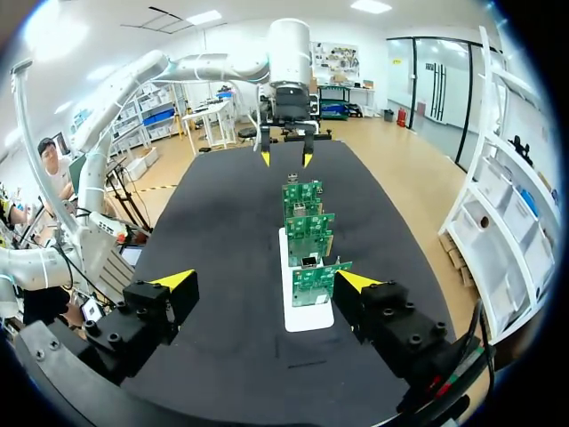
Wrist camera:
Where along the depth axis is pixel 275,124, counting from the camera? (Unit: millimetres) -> 413 millimetres.
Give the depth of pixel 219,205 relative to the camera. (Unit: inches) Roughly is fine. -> 20 inches.
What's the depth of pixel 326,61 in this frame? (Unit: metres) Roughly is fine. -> 3.13 metres.
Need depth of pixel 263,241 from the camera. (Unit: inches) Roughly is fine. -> 16 inches.
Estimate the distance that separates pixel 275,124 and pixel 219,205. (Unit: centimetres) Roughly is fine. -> 27 centimetres.
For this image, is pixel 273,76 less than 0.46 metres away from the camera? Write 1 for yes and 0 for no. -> 1
